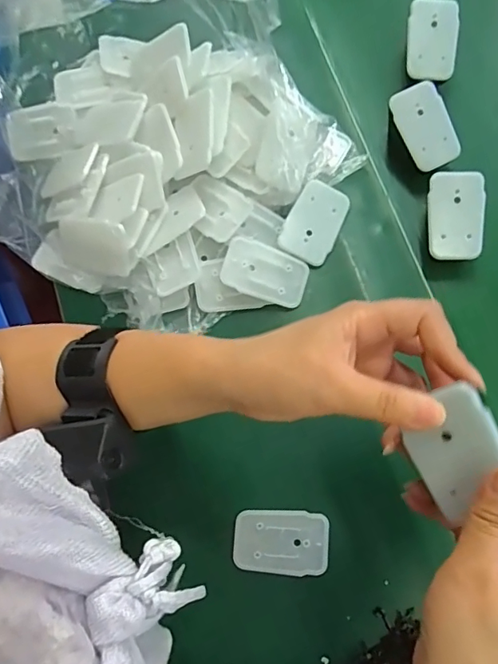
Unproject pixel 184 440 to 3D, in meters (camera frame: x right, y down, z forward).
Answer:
(-0.047, 0.082, 0.365)

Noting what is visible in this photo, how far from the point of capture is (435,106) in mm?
431

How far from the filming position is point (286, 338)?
9.97 inches

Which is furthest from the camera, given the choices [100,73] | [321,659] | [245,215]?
[100,73]

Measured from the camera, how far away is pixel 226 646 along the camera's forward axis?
13.23 inches

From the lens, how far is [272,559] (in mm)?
351

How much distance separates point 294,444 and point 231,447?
0.048 m

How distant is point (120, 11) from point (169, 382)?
0.378 meters

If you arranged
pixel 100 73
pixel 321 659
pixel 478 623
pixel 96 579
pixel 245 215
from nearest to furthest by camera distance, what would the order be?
1. pixel 478 623
2. pixel 96 579
3. pixel 321 659
4. pixel 245 215
5. pixel 100 73

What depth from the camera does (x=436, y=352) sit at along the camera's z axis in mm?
243

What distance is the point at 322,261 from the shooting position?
16.85 inches

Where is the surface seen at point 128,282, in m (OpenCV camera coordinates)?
(-0.096, -0.038, 0.421)

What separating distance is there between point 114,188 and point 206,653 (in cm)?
36.6

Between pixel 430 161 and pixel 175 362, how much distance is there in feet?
0.957

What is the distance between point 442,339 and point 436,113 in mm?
272

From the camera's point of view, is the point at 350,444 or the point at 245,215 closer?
the point at 350,444

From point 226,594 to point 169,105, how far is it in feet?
1.283

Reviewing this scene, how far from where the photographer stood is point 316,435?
36.9cm

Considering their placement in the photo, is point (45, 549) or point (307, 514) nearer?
point (45, 549)

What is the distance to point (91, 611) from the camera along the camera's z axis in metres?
0.220

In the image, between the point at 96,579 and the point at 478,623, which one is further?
the point at 96,579

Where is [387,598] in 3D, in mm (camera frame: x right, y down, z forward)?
(101, 194, 333)

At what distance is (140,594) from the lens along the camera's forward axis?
231 mm
